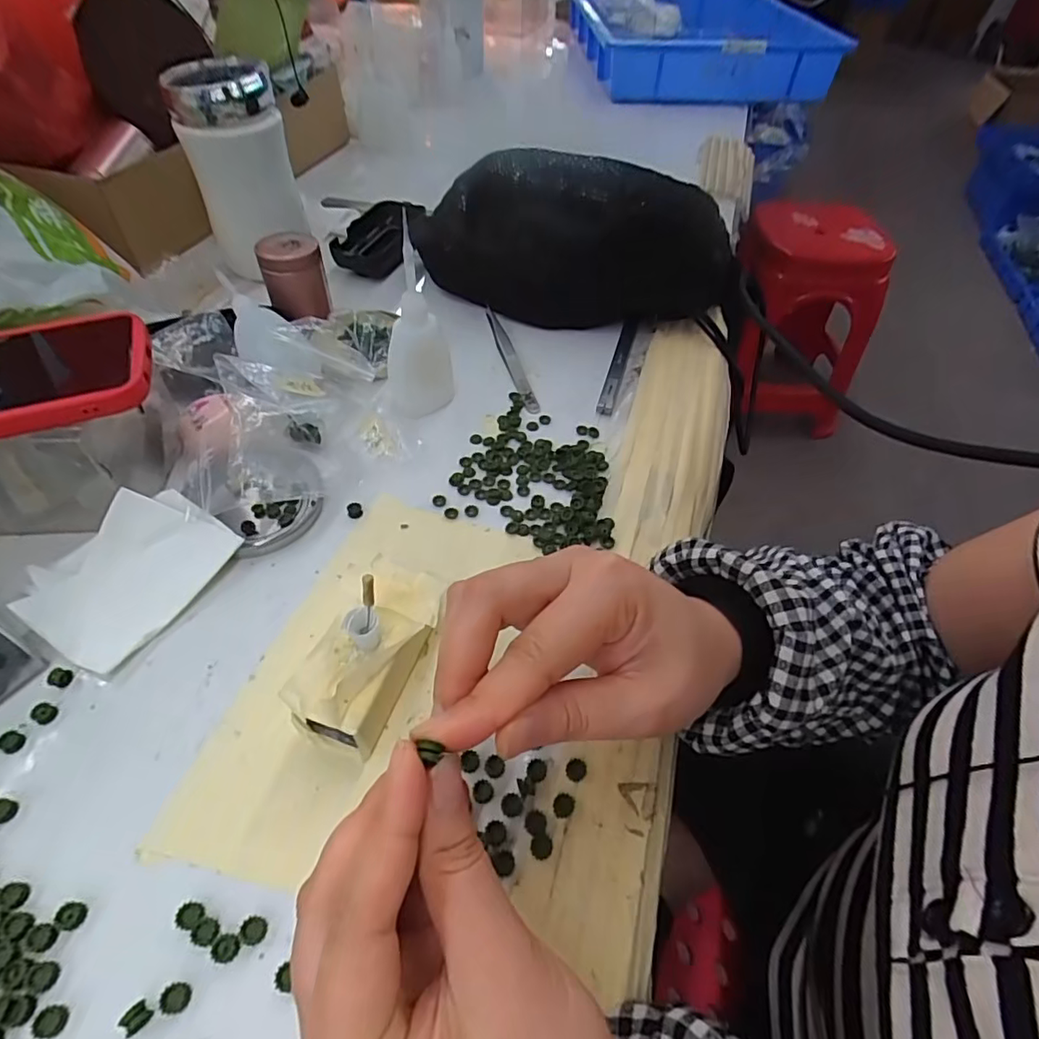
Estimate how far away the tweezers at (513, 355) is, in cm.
43.7
